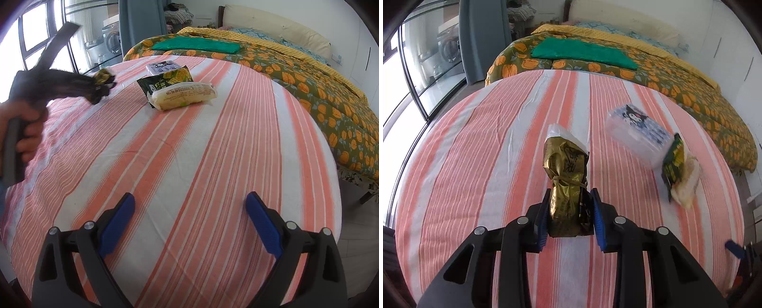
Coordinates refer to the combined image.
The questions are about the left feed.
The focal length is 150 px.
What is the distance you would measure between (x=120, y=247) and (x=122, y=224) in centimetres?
2.3

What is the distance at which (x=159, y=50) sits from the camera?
0.457 meters

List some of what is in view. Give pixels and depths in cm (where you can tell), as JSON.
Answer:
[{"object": "dark green pack", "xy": [165, 79], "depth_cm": 20.2}, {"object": "pale bun pack", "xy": [184, 95], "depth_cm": 17.9}, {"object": "bed", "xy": [308, 78]}, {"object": "round tabletop", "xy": [213, 146], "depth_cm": 15.0}]

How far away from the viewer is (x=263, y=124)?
17.5 cm

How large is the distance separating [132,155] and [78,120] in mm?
152

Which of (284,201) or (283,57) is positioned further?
(283,57)

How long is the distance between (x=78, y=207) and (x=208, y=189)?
0.409 ft

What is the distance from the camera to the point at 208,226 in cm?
10.1

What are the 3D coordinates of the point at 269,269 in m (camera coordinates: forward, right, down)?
(0.074, 0.062, 0.086)

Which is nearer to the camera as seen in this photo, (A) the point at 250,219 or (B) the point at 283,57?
(A) the point at 250,219

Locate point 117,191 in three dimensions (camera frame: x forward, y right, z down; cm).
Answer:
(11.7, -6.4, 3.1)

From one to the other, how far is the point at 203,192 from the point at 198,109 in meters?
0.119

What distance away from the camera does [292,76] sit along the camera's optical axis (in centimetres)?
32.9

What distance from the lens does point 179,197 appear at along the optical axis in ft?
0.381

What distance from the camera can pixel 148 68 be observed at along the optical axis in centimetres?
23.3

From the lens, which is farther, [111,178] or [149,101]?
[149,101]

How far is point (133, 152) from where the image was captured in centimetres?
14.5

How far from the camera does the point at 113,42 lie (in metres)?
1.557
